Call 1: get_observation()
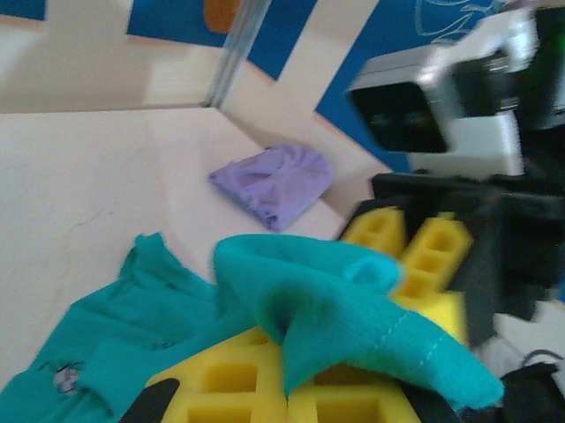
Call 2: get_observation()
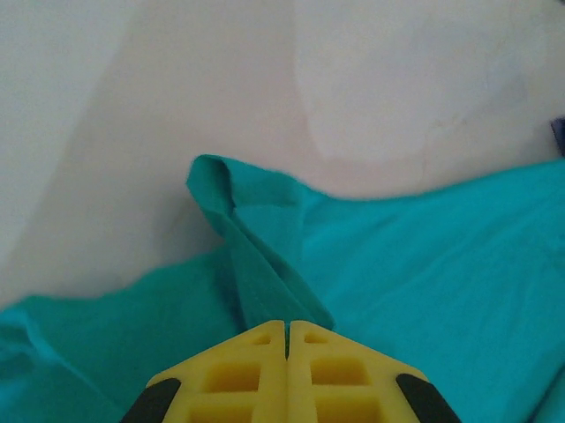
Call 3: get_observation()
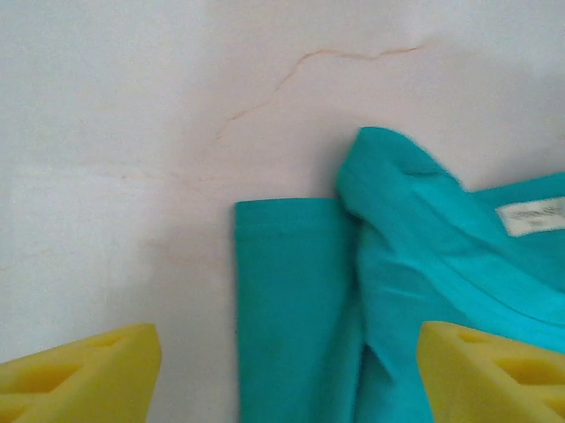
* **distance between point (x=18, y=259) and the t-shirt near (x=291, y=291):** 108 mm.
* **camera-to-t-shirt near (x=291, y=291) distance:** 155 mm.
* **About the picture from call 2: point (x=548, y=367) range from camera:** 331 mm.
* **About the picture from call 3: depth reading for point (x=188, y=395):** 141 mm.
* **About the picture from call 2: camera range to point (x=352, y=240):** 251 mm.
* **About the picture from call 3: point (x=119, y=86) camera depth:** 146 mm.
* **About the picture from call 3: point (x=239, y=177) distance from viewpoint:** 156 mm.
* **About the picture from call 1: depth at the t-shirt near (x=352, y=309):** 62 mm.
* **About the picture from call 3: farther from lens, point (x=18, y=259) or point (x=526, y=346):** Point (x=18, y=259).
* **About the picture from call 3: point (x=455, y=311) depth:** 146 mm.
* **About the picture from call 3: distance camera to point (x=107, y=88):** 144 mm.
